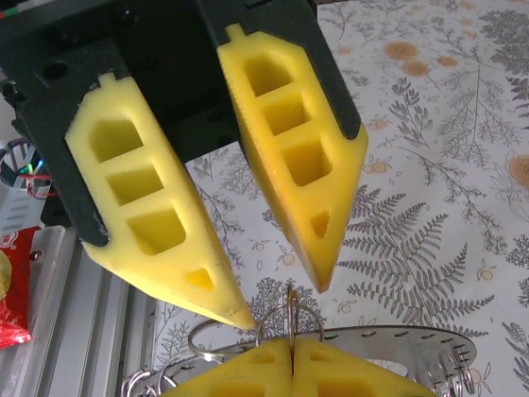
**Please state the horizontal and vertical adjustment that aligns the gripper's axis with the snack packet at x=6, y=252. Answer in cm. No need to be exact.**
left 21; down 7

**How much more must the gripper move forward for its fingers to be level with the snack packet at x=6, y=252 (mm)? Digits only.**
170

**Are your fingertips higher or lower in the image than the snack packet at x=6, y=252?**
lower

